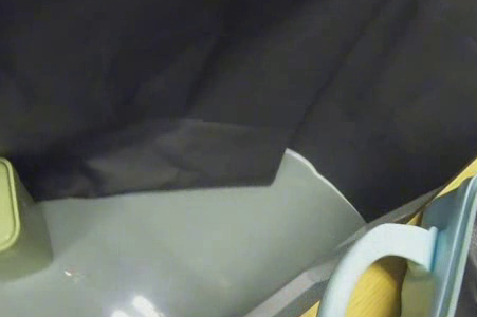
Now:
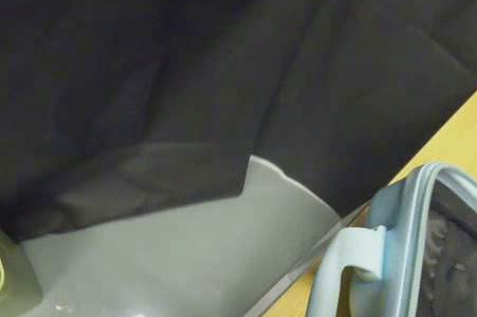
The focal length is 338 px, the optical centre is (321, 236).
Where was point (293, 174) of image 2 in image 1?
[325, 173]
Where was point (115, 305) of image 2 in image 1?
[126, 280]
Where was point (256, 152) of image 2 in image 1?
[292, 145]
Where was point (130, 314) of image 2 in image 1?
[139, 291]
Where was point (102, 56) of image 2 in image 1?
[164, 21]
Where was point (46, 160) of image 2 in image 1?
[83, 119]
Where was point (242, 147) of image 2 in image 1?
[280, 137]
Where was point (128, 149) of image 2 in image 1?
[169, 122]
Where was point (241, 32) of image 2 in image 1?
[305, 21]
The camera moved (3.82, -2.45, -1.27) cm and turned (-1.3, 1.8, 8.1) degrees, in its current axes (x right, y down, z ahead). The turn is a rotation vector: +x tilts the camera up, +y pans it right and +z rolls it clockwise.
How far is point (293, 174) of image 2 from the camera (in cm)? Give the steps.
Match in image 1: (325, 173)
Lens distortion: too large to triangulate
Depth by eye ≈ 110.3 cm
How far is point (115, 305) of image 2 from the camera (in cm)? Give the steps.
Match in image 1: (126, 280)
Lens distortion: too large to triangulate
Depth by eye ≈ 75.7 cm
